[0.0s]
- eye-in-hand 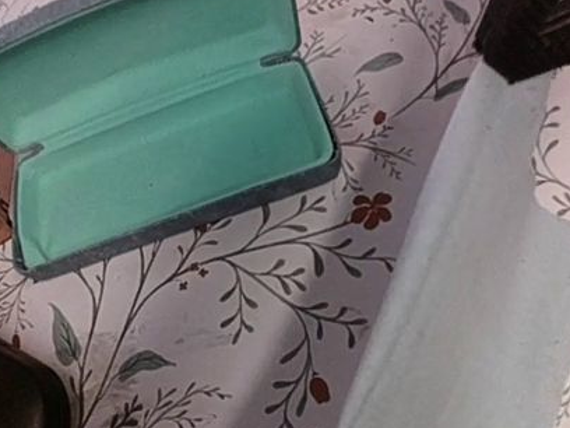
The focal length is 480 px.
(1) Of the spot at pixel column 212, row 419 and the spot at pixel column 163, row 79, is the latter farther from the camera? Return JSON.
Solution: {"estimate": true}
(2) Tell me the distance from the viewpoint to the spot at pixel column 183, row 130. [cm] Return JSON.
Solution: {"estimate_cm": 23.3}
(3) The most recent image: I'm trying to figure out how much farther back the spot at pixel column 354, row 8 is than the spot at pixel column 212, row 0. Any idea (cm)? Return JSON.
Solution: {"estimate_cm": 6.5}
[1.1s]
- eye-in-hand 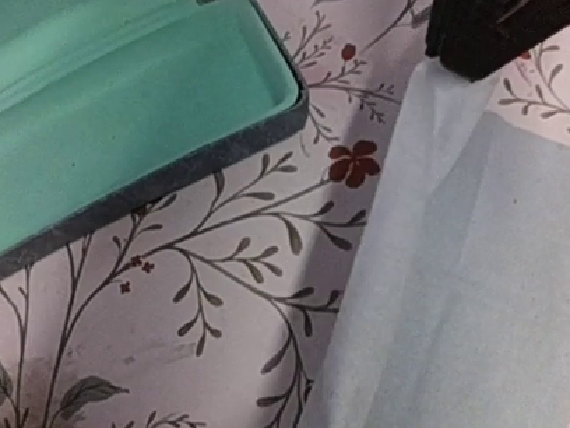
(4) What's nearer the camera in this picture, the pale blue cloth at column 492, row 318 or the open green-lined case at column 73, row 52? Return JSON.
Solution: {"estimate": "pale blue cloth"}
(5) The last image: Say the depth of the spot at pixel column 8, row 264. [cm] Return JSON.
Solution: {"estimate_cm": 15.2}
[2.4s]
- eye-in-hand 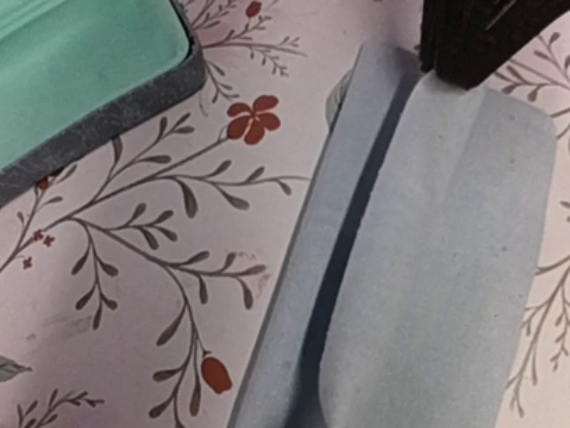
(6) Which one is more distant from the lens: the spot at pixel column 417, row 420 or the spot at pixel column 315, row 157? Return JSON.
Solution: {"estimate": "spot at pixel column 315, row 157"}
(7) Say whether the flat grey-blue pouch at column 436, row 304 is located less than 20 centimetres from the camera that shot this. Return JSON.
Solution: {"estimate": true}
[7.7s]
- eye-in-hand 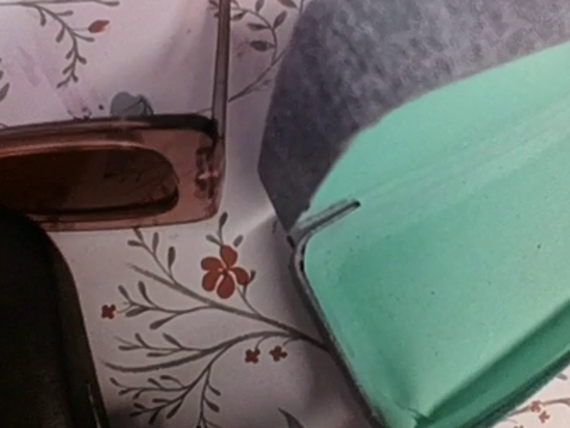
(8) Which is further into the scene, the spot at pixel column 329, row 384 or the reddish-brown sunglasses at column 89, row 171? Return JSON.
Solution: {"estimate": "spot at pixel column 329, row 384"}
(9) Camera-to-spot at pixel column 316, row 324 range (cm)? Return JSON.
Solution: {"estimate_cm": 12.2}
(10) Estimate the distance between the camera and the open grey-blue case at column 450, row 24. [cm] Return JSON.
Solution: {"estimate_cm": 4.6}
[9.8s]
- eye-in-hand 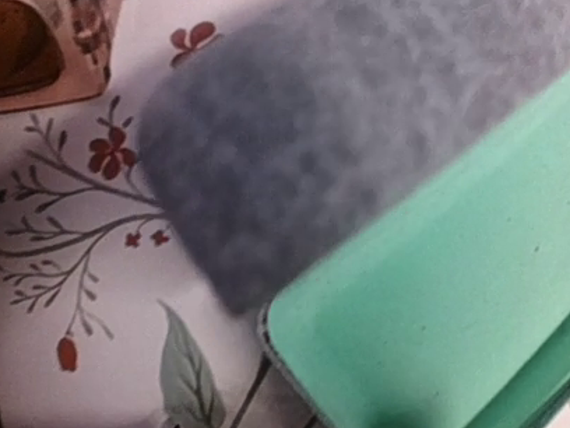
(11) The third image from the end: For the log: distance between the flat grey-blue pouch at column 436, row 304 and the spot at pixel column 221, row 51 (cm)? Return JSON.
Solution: {"estimate_cm": 10.9}
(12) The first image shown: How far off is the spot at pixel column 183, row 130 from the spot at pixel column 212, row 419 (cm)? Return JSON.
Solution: {"estimate_cm": 13.6}
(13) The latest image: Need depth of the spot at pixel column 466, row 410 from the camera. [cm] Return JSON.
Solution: {"estimate_cm": 10.7}
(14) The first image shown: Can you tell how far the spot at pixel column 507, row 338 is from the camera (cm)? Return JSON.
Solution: {"estimate_cm": 16.7}
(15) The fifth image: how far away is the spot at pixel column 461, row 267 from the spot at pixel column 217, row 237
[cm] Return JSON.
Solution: {"estimate_cm": 6.1}
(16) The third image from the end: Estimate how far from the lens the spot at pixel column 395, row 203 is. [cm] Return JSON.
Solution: {"estimate_cm": 13.2}
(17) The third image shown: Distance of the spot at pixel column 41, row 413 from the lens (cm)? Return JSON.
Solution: {"estimate_cm": 12.4}
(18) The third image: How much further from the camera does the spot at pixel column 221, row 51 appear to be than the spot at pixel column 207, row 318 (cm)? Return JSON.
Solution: {"estimate_cm": 3.0}
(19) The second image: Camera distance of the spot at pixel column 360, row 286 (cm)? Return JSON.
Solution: {"estimate_cm": 10.6}
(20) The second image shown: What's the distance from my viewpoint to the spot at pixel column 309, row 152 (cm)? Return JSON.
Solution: {"estimate_cm": 16.2}
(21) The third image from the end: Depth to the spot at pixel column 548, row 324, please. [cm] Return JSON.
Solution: {"estimate_cm": 11.9}
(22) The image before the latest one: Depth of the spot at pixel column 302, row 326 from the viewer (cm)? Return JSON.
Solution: {"estimate_cm": 12.1}
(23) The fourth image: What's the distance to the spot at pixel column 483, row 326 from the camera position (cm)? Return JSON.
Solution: {"estimate_cm": 12.3}
